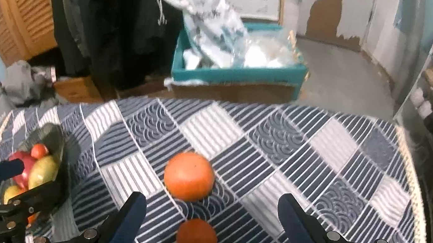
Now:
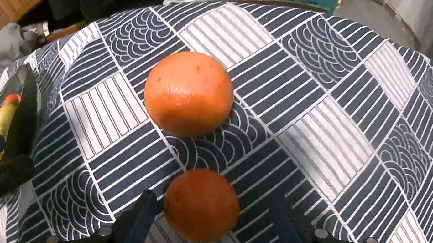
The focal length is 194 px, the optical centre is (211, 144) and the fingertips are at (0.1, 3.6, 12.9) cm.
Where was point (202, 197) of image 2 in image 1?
[196, 232]
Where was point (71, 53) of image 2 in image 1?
[97, 126]
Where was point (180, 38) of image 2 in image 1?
[181, 131]
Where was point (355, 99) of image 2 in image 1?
[298, 170]
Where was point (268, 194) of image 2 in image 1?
[235, 233]
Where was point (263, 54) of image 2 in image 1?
[235, 145]
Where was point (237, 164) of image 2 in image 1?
[217, 216]
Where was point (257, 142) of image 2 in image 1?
[228, 203]
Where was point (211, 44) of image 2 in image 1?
[201, 137]
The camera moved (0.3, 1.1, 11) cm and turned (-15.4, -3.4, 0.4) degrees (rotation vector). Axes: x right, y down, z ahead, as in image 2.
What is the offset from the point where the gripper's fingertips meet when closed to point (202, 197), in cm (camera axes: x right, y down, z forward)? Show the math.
In image 1: (196, 232)
Lens distortion: too large to triangulate
Estimated depth ≈ 10.3 cm
Right of the camera = (x − centre x) × depth / focal length = (202 − 211) × 10.3 / 194 = -0.5 cm
Down from the camera = (y − centre y) × depth / focal length = (197 − 144) × 10.3 / 194 = 2.8 cm
Offset = (right, down, depth) − fingertips = (-0.5, 2.8, 10.3) − (0.1, 3.6, 12.9) = (-0.6, -0.8, -2.6) cm
Between the fingers? maybe
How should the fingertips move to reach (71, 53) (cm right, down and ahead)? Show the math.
In image 1: (97, 126)
Lens distortion: too large to triangulate
Estimated depth ≈ 19.8 cm
Right of the camera ≈ -19.7 cm
Down from the camera ≈ -12.9 cm
Offset = (right, down, depth) − fingertips = (-19.7, -12.9, 19.8) − (0.1, 3.6, 12.9) = (-19.8, -16.5, 6.9) cm
Between the fingers? no
